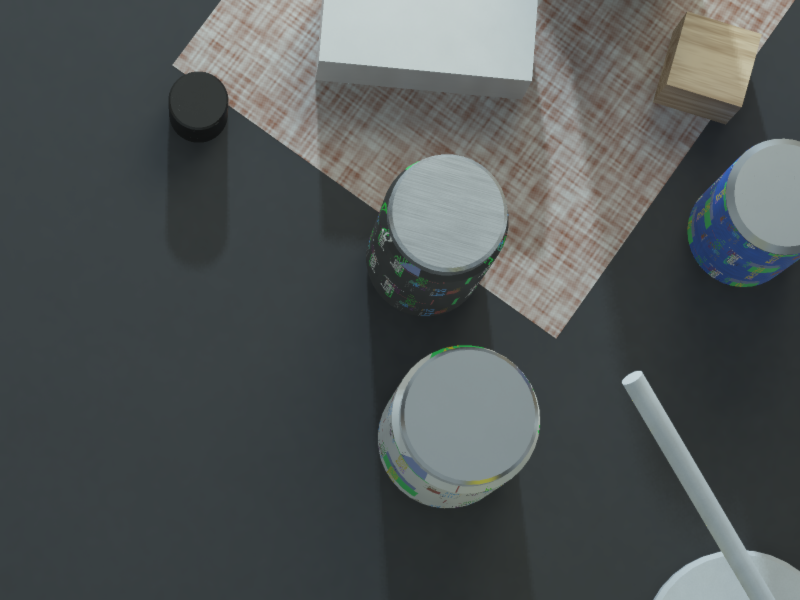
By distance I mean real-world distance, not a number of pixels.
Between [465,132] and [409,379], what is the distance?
208 mm

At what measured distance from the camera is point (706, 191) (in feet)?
4.939

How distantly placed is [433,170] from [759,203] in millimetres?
187

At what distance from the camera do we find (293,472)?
1.495m

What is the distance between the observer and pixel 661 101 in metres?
1.539

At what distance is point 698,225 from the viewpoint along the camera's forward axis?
1.497m

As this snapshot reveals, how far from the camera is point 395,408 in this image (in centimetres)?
138.7

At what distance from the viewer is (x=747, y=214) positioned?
55.69 inches

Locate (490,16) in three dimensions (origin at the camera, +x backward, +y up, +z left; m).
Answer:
(-1.497, 0.166, -0.053)

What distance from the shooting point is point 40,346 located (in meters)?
1.495

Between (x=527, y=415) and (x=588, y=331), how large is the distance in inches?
6.35

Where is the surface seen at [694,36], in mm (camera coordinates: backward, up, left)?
(-1506, 156, -174)

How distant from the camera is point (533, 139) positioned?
5.042 ft

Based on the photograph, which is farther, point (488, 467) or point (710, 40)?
point (710, 40)

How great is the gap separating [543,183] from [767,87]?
0.151 metres

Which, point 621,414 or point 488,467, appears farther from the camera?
point 621,414
